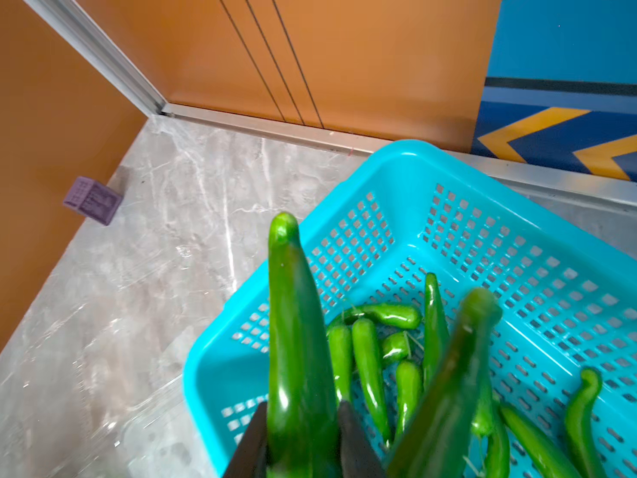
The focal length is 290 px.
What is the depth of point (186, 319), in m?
0.382
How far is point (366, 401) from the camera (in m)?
0.240
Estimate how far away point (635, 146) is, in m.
0.243
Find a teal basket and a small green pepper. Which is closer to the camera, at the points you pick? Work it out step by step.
Teal basket: at (414, 151), depth ≈ 22.0 cm
Small green pepper: at (292, 334), depth ≈ 8.0 cm
Compare the depths: 8.0 < 22.0
Closer: small green pepper
